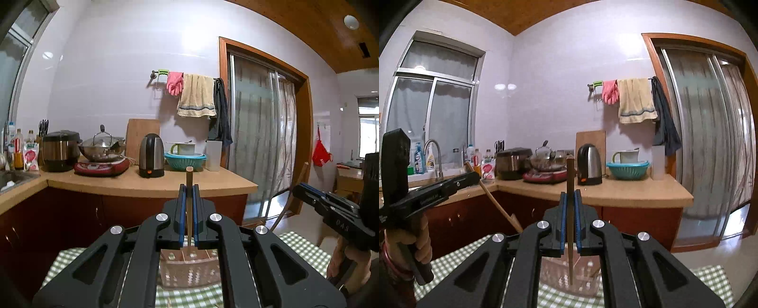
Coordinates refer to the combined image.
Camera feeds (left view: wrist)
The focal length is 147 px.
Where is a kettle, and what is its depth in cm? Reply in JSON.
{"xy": [151, 155], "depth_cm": 73.6}
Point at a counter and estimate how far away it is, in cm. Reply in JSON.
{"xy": [165, 182], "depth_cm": 70.3}
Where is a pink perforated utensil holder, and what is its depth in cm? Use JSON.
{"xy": [189, 272], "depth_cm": 26.3}
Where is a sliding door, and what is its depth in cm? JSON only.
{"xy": [260, 141], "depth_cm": 162.4}
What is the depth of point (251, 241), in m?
0.062
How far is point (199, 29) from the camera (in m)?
1.104
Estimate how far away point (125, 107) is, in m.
1.063
